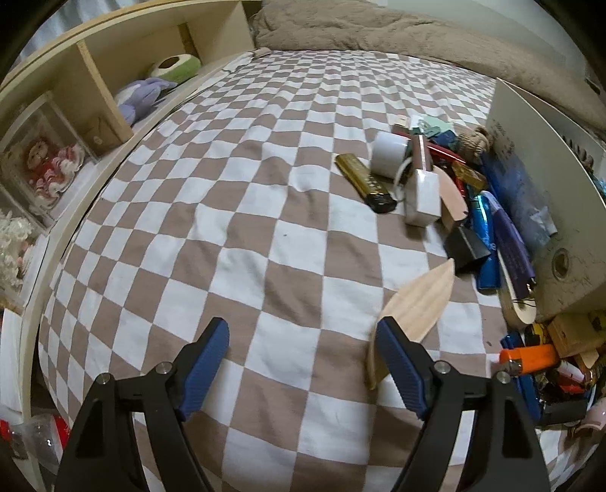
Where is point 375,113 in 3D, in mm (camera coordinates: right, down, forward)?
(115, -224, 292)

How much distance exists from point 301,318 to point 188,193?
0.558 ft

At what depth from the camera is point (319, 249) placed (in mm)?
165

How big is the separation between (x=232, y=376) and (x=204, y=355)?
4.5 centimetres

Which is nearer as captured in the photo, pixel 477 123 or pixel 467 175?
pixel 467 175

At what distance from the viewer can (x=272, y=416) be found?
0.352ft

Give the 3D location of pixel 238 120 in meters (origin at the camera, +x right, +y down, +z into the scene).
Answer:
(-0.094, -0.209, 0.296)

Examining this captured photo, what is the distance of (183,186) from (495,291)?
0.312 meters

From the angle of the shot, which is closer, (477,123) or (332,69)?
(477,123)

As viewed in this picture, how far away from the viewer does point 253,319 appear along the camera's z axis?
0.460 ft

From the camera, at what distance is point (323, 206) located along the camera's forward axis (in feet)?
0.606

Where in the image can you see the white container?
(545, 189)

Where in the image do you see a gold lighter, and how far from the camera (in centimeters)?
[363, 178], 19.7 centimeters

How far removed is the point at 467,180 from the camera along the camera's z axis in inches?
6.69

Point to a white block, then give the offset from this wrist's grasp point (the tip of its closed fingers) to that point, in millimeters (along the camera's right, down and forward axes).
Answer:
[422, 196], offset (93, -82, 24)

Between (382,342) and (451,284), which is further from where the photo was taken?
(451,284)

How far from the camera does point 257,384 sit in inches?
4.64

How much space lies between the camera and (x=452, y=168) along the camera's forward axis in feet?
0.633

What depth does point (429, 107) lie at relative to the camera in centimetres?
30.4

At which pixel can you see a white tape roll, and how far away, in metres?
[388, 153], 0.178 metres

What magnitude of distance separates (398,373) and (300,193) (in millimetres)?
159
